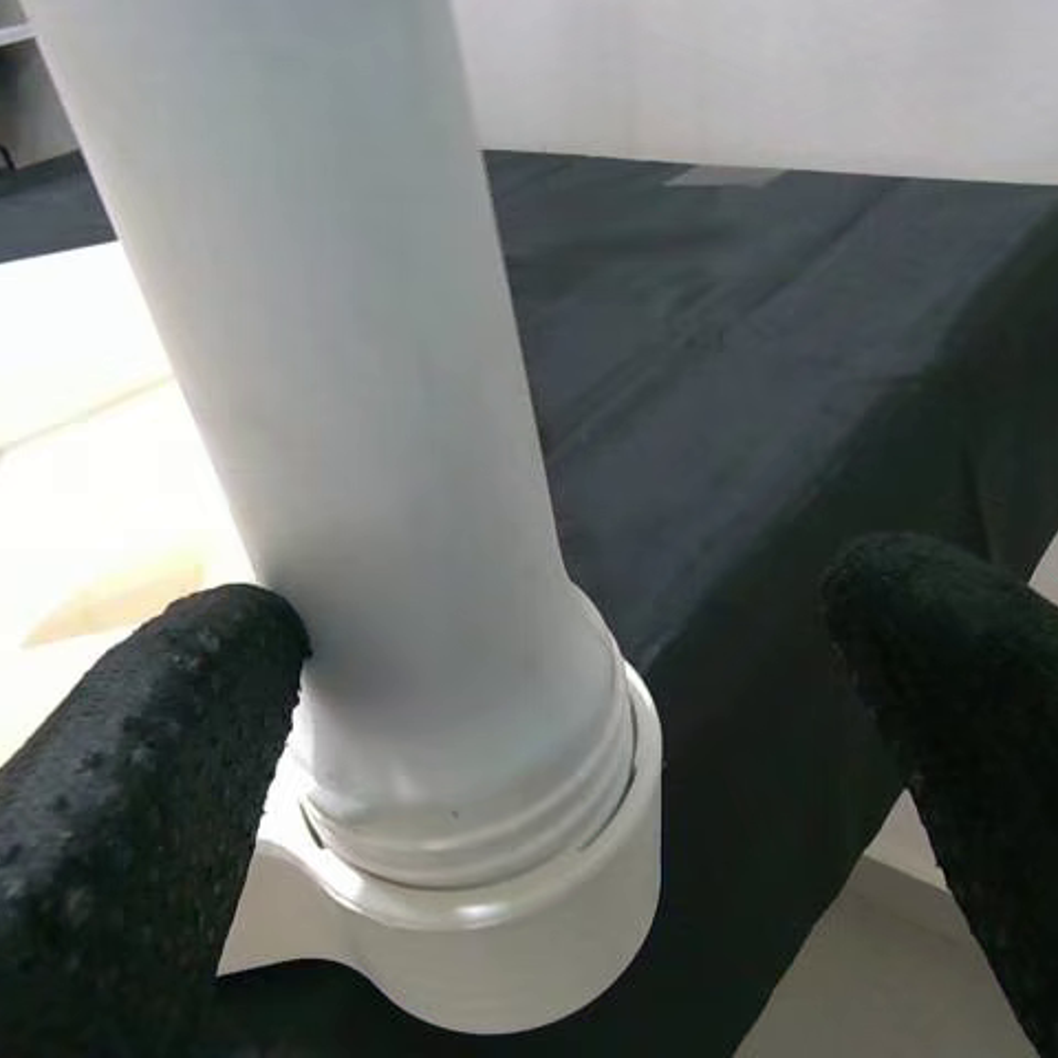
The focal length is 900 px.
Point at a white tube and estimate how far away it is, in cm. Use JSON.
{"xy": [278, 144], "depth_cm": 7.3}
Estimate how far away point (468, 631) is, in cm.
9.9
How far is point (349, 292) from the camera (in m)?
0.079
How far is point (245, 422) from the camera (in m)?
0.085
